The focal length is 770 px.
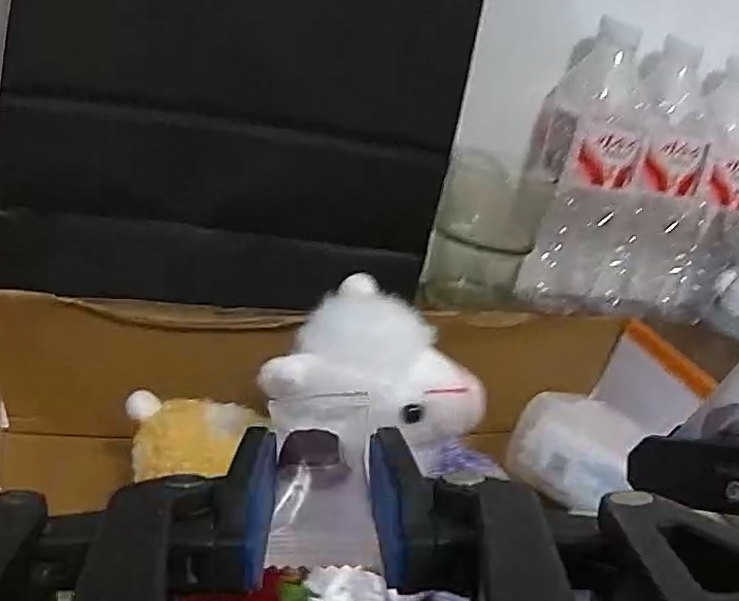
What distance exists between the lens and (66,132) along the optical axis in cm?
38.3

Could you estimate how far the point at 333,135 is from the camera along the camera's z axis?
1.370 feet

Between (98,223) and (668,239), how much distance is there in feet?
1.391

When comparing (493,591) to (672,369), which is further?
(672,369)

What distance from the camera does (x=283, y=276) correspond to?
446 millimetres

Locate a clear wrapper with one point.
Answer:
(298, 475)

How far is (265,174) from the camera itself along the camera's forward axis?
1.379 ft

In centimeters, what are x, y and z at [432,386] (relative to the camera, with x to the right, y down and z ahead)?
(1.9, 2.6, 23.1)

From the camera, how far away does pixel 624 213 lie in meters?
0.557

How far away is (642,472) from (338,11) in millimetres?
289

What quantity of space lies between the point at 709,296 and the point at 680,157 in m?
0.155

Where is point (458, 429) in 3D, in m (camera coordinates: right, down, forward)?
(0.028, 0.040, 0.235)

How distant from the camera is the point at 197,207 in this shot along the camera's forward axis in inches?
16.54

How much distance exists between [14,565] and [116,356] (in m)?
0.253

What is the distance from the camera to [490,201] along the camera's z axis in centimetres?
54.6

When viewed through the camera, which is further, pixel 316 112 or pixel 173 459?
pixel 316 112

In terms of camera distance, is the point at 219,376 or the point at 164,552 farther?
the point at 219,376

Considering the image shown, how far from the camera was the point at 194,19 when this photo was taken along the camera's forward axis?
14.86 inches
